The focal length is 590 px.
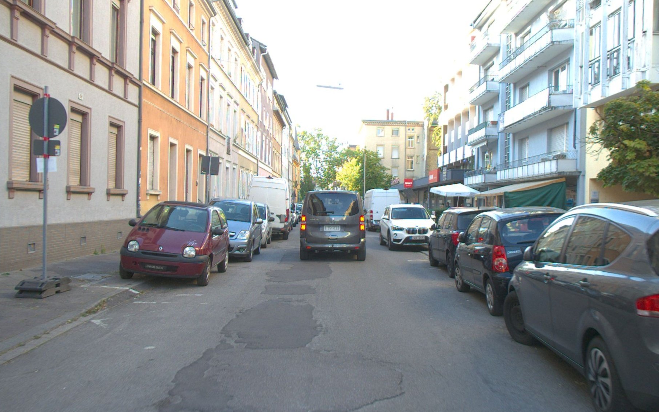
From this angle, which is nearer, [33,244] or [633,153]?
[633,153]

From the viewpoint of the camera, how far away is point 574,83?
23.3 m

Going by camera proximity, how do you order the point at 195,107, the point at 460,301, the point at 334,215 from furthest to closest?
the point at 195,107
the point at 334,215
the point at 460,301

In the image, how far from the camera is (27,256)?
11.4m

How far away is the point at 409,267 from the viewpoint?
15.0 metres

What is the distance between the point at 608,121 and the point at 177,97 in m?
16.6

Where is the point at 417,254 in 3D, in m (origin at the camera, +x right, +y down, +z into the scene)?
(2.90, 1.52, 19.32)

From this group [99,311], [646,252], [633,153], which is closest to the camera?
[646,252]

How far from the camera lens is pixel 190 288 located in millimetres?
10729

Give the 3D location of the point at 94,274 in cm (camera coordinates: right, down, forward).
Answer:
(-461, 128, 1153)

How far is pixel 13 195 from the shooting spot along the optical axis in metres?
11.1

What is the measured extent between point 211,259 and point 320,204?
5.15 metres

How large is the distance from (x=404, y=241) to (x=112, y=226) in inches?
386

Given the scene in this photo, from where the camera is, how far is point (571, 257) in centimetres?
535

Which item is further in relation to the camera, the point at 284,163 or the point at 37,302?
the point at 284,163

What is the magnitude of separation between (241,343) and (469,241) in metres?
5.35

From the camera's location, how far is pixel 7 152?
10.9 meters

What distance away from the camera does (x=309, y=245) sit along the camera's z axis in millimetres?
15504

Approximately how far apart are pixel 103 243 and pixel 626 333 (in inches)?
545

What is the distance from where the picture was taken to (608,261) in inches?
181

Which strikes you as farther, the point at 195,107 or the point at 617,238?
the point at 195,107

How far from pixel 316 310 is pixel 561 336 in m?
4.11

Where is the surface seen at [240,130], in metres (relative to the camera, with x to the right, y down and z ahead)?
(-6.02, -4.89, 39.75)
